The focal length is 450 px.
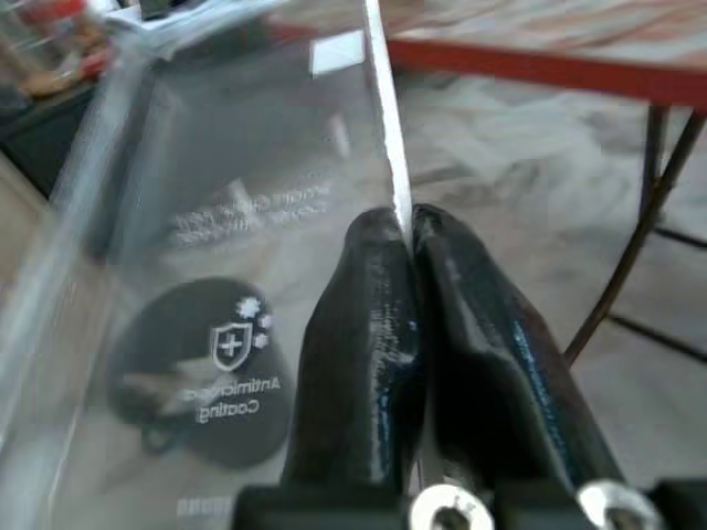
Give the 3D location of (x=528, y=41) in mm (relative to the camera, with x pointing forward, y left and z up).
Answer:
(225, -88, 108)

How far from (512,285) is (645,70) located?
6.89 inches

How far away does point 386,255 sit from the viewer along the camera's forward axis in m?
0.067

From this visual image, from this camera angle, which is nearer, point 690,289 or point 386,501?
point 386,501

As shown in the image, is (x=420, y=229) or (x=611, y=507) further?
(x=420, y=229)

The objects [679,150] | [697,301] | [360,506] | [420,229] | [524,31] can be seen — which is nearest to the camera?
[360,506]

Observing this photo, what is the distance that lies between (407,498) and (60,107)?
1.032 m

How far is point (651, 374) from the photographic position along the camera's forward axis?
81.3 centimetres

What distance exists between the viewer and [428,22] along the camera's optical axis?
267mm

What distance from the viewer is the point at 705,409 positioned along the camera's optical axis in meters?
0.764

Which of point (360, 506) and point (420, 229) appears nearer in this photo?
point (360, 506)

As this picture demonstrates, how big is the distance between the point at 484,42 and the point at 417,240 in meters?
0.199

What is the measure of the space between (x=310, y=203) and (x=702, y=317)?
1003 millimetres

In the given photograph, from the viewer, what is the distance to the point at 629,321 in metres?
0.750

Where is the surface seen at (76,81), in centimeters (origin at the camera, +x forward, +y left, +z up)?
(91.8, 56.3, 36.0)

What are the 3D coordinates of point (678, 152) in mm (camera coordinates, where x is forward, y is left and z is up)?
(651, -475, 152)

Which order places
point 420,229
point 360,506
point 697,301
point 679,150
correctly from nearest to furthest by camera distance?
point 360,506 → point 420,229 → point 679,150 → point 697,301

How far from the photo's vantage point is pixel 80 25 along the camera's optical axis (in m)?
0.973

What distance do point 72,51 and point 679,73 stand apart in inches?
42.92

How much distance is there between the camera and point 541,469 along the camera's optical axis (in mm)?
57

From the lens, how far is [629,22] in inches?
8.45

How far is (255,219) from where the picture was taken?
0.122 metres

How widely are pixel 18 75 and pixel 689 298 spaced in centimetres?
137.5
